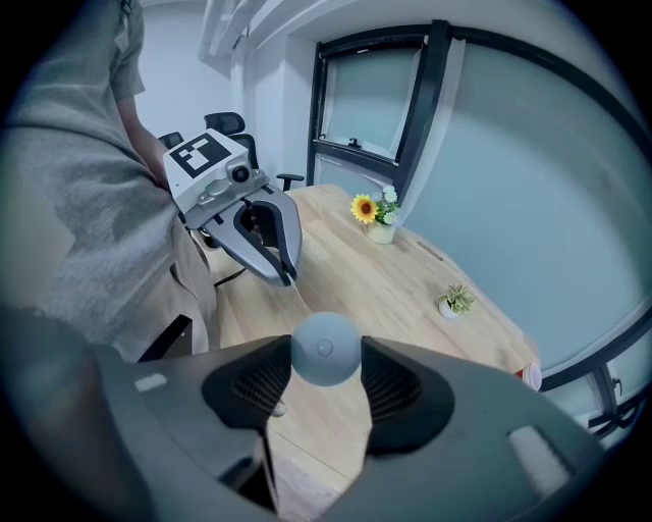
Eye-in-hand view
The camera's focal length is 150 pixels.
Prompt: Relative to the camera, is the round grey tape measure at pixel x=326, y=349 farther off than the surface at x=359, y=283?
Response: no

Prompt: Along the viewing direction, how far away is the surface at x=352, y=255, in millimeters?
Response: 475mm

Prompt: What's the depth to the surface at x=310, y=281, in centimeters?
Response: 39.3cm

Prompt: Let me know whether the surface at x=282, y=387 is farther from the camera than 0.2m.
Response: no

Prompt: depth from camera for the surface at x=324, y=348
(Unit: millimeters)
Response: 93mm

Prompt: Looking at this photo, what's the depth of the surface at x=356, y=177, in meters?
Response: 1.066m

